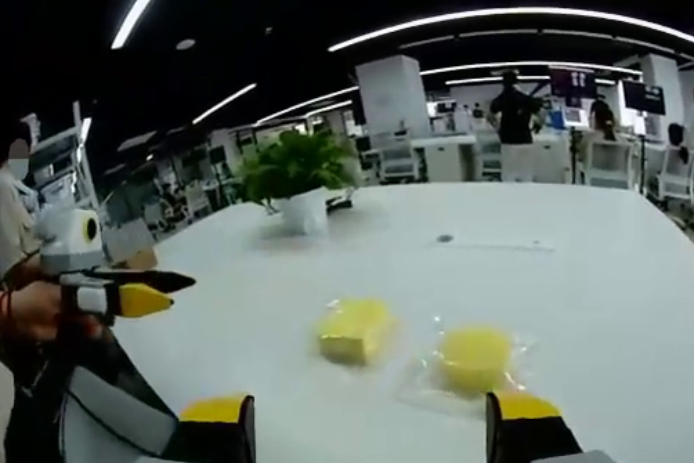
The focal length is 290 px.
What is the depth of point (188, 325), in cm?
53.4
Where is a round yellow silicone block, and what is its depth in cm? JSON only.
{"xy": [476, 351], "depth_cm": 29.5}
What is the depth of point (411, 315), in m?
0.438
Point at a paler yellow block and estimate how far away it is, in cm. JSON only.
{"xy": [354, 331], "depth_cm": 36.8}
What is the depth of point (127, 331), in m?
0.561
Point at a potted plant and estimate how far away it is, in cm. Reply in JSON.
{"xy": [286, 177], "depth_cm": 78.4}
